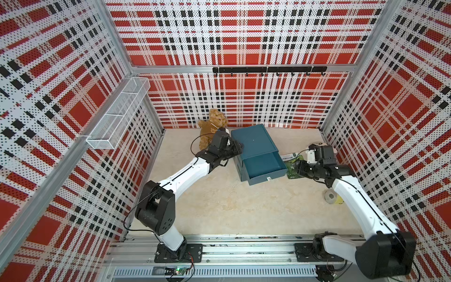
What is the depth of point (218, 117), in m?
1.133
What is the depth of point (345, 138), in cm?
104.5
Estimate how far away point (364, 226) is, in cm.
44.3
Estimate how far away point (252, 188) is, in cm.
94.8
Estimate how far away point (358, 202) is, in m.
0.466
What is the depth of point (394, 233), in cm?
40.5
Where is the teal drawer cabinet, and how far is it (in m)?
(260, 158), 0.811 m
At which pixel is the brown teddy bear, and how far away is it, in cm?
(217, 119), 111.7 cm
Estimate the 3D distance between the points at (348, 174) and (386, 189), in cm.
39.7
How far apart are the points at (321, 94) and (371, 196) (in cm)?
62.7
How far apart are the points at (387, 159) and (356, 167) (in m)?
0.201
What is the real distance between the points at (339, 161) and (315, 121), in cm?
31.8
